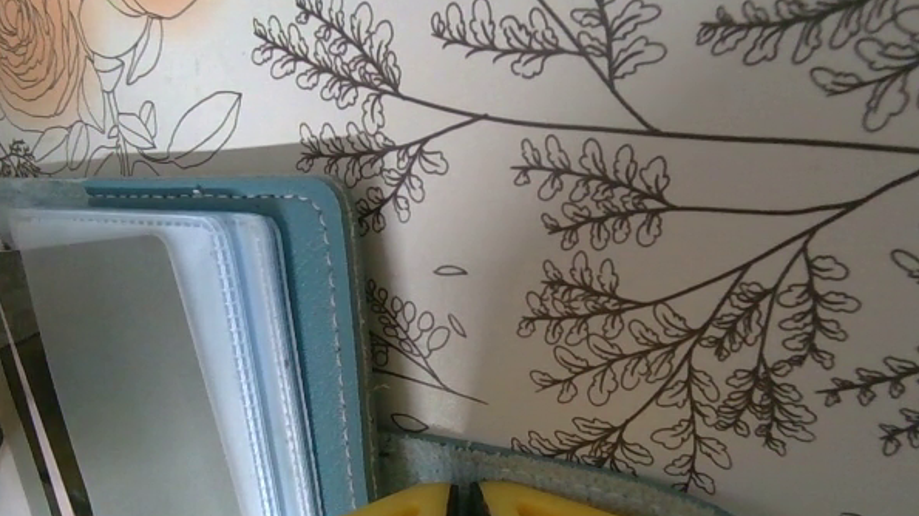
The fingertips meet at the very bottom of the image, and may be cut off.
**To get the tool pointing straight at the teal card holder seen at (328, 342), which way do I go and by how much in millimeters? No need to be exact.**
21 mm left, then 26 mm up

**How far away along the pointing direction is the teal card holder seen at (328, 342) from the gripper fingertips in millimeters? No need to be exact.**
7 mm

